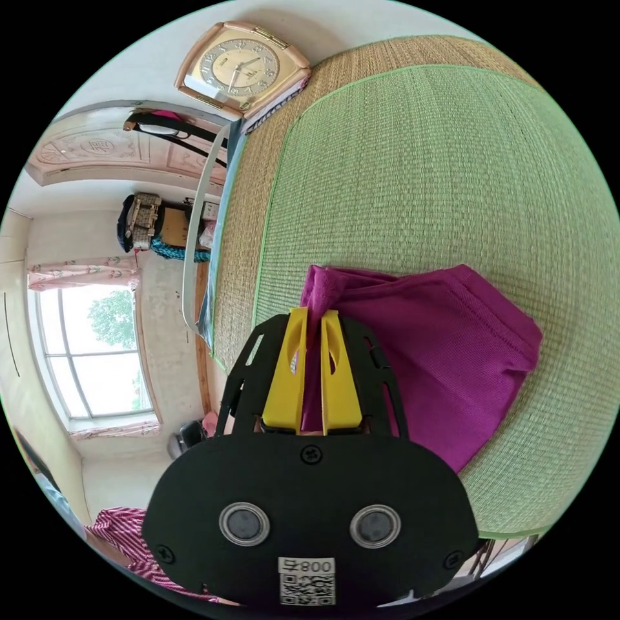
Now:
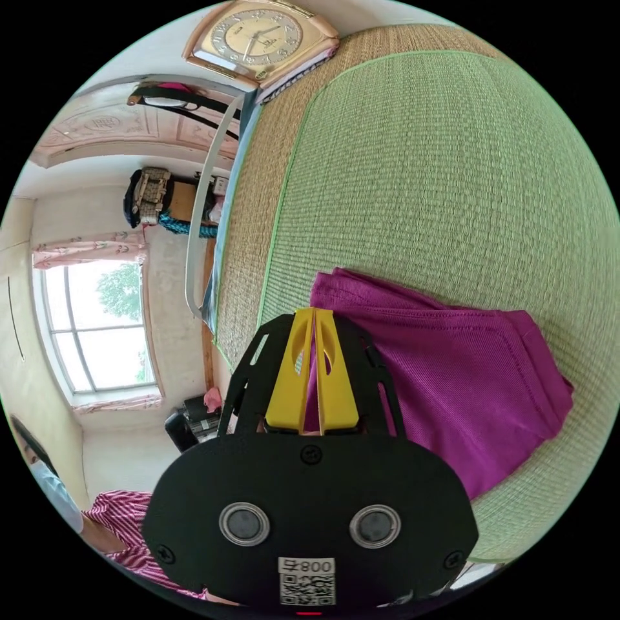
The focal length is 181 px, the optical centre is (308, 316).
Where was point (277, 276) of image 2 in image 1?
[267, 282]
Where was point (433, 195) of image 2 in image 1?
[380, 199]
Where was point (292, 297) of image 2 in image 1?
[281, 297]
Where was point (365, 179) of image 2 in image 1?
[331, 195]
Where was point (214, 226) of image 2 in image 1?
[204, 250]
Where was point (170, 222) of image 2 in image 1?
[161, 247]
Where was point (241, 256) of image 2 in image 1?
[235, 269]
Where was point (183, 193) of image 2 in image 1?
[173, 219]
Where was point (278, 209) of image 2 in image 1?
[265, 226]
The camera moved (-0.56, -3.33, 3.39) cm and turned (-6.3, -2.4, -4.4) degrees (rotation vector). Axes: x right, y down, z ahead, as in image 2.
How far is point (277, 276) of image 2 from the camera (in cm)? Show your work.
In image 1: (267, 282)
Lens distortion: small
Without the rotation = (267, 282) rotated by (6.3, 2.4, 4.4) degrees = (277, 258)
Shift in y = 258 - 276 = -18 px
Pixels from centre = 258 - 316 = -58 px
Depth = (focal length * move down - pixels from centre * move ahead) / shift = (181 * (-3.33) - (-58) * 3.39) / (-18) = (-602.73 - (-196.62)) / (-18) = -406.11 / (-18) = 22.6 cm
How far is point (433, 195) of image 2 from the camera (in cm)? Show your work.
In image 1: (380, 199)
Lens distortion: too large to triangulate
Depth: about 9.1 cm
